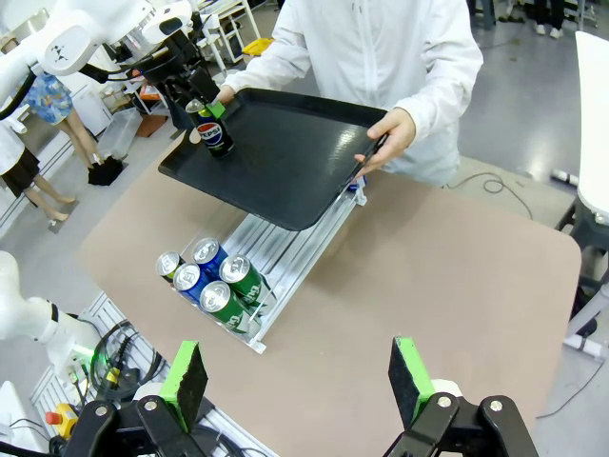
(1) At what distance from the camera does the spot at pixel [384, 82] appear?
Solution: approx. 65.3 cm
(2) which one closer to camera, the spot at pixel [586, 346] or the spot at pixel [307, 440]?
Solution: the spot at pixel [307, 440]
(3) Find how much deeper the spot at pixel [599, 315] is than the spot at pixel [371, 278] in this image.
Solution: approx. 50.9 cm
(4) Is the separation between the spot at pixel [343, 329] and the camera under 100 cm? Reply YES or NO.
Solution: YES
